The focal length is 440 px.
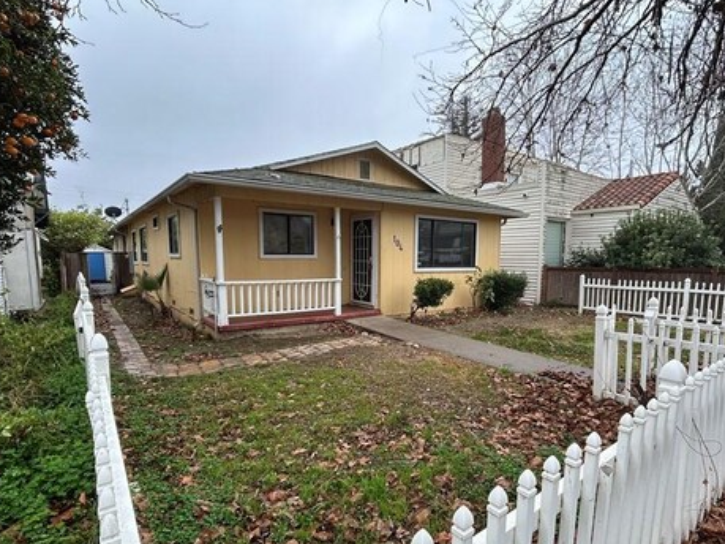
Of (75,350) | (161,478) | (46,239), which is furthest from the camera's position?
(46,239)

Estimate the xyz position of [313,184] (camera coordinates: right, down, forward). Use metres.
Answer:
(-1.03, -1.84, 9.69)

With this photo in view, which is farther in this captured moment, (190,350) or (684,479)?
(190,350)

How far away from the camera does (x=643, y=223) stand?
43.6 ft

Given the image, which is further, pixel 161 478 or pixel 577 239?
pixel 577 239

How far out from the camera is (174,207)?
37.2ft

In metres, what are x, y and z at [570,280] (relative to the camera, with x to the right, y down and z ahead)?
(6.64, 0.31, 13.77)

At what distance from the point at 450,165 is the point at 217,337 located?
1244cm

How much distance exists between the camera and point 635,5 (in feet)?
11.3

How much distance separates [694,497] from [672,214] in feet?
45.2

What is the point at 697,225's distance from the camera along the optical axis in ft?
42.3

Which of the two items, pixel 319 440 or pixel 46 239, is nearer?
pixel 319 440

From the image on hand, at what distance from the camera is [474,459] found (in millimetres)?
3352

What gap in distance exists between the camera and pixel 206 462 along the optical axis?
3.39 meters

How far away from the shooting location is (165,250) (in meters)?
12.8

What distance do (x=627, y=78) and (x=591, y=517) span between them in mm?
3667

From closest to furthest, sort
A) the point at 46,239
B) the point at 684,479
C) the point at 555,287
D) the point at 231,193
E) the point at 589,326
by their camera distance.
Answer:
the point at 684,479
the point at 231,193
the point at 589,326
the point at 555,287
the point at 46,239

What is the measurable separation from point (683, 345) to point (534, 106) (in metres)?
2.78

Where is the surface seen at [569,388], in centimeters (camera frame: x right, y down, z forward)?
(248, 140, 509)

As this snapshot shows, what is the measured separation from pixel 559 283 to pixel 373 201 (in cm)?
776

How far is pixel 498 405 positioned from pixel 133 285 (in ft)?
57.6

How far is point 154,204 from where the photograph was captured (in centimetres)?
1197

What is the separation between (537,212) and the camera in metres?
15.0
